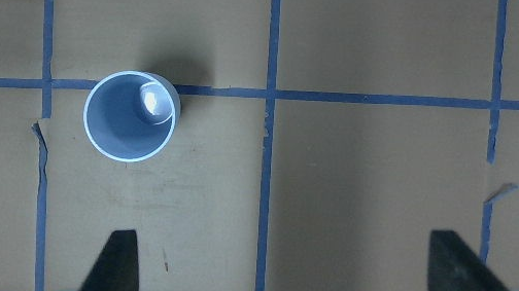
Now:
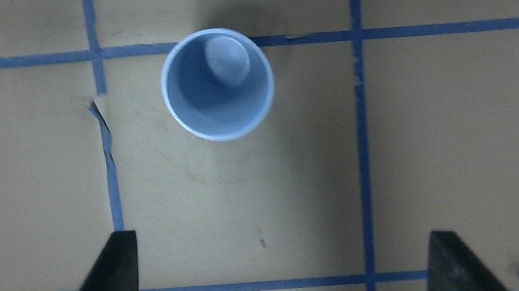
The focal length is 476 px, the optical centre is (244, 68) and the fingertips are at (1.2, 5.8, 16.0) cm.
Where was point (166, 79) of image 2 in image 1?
[90, 107]
